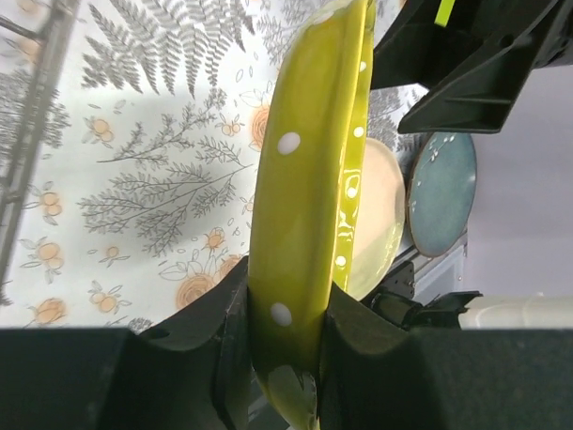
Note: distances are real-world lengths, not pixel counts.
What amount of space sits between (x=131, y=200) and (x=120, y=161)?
3.0 cm

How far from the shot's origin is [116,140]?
270 mm

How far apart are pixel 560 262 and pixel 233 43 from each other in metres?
0.611

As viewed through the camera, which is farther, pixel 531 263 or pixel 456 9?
pixel 531 263

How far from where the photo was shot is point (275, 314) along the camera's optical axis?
0.343ft

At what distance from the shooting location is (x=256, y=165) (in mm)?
357

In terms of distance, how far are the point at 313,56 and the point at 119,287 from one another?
9.95 inches

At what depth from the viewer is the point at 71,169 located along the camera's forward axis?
0.831 feet

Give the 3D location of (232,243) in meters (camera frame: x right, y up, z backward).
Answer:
(-0.052, -0.028, -0.354)

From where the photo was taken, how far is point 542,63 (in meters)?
0.291

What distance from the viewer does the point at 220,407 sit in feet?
0.231

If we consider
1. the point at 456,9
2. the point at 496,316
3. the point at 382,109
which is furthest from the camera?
the point at 382,109

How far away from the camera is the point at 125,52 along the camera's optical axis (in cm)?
26.4

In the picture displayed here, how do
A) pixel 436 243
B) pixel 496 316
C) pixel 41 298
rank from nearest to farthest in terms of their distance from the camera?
pixel 41 298, pixel 496 316, pixel 436 243

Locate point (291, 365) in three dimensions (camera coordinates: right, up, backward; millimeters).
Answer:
(2, -44, -106)

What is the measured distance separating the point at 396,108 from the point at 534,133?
0.237 metres

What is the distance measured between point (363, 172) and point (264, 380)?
1.228 ft

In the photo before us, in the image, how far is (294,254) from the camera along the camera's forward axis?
0.329 feet

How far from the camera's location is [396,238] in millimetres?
520

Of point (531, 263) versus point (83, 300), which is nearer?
point (83, 300)

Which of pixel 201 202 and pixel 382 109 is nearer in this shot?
pixel 201 202

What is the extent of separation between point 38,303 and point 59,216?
6.3 centimetres

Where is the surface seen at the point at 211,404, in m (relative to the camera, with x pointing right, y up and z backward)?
(-0.013, -0.033, -0.063)
